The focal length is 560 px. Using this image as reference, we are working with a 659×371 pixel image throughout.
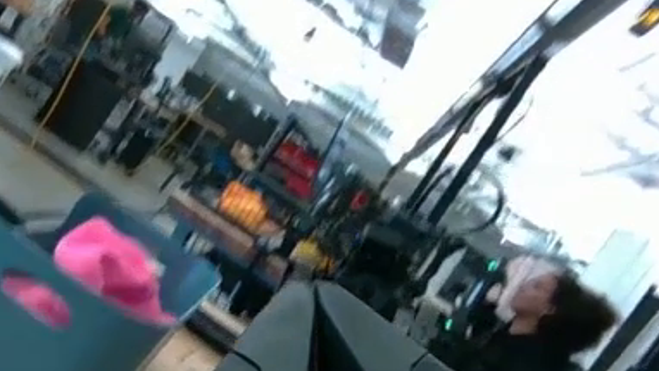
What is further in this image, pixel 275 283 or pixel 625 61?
pixel 625 61

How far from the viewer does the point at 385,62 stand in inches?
221.74

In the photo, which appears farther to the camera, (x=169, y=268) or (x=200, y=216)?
(x=200, y=216)

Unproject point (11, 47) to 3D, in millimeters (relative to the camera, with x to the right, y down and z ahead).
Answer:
(-2933, -1277, 4891)

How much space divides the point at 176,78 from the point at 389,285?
5.143 metres

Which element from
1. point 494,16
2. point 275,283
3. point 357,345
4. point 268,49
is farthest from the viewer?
point 268,49

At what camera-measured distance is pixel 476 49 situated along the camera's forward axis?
514.8cm

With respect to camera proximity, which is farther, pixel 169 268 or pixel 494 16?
pixel 494 16

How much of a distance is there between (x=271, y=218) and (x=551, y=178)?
379.8 cm

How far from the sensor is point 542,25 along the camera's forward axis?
9.691ft

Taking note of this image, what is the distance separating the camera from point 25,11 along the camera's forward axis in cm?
494.5

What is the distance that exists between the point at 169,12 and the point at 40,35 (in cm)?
126.7

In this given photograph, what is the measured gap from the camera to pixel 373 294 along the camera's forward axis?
0.614 m

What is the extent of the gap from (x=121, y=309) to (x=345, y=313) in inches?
13.04

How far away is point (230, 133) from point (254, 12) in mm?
1187

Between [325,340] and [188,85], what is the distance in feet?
18.362

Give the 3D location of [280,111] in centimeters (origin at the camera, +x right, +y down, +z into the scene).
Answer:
(-50.1, -72.5, 553.9)

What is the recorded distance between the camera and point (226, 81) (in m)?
5.462

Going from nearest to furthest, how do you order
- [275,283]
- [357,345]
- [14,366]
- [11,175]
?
1. [357,345]
2. [14,366]
3. [275,283]
4. [11,175]

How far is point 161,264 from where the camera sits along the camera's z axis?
646 mm

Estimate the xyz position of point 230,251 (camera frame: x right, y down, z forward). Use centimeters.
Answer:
(-33.6, 22.1, 184.6)

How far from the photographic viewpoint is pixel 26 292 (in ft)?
1.308

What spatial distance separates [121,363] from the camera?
398mm
